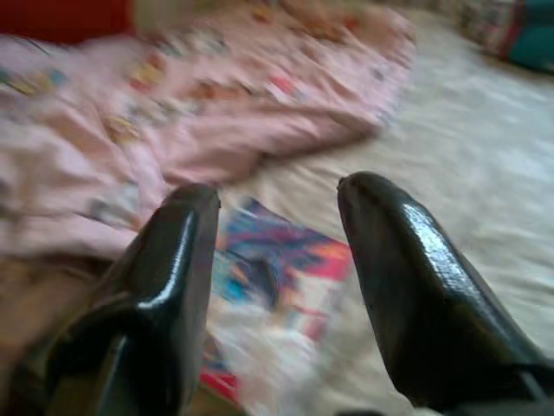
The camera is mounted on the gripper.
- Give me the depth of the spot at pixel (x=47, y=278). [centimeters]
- 32.0cm.
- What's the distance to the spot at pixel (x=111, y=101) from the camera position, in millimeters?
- Estimated at 515mm.
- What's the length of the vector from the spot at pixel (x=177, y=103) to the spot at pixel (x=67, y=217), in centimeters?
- Looks like 31.0cm.
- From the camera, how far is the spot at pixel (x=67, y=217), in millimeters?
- Depth: 318mm.
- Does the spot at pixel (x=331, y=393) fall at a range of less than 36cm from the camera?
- yes
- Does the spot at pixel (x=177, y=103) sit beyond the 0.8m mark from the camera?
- no
